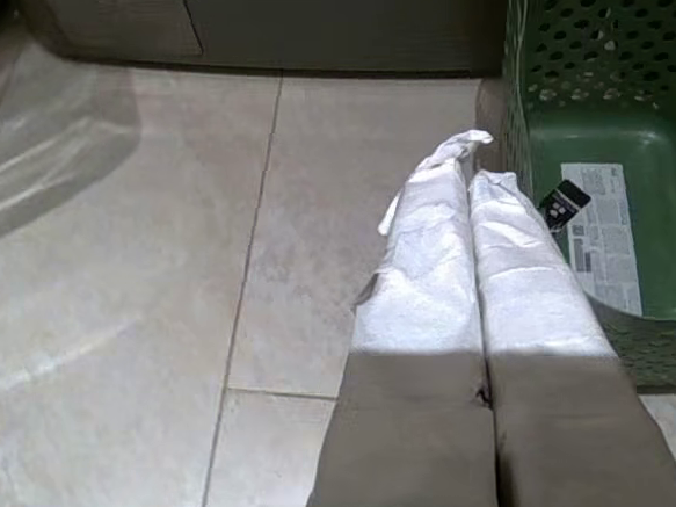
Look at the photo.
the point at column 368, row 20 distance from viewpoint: 81 centimeters
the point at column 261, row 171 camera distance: 86 centimeters
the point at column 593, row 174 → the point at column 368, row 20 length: 31 centimeters
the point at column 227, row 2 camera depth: 80 centimeters
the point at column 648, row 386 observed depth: 74 centimeters
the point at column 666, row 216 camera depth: 81 centimeters
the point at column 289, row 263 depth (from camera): 81 centimeters
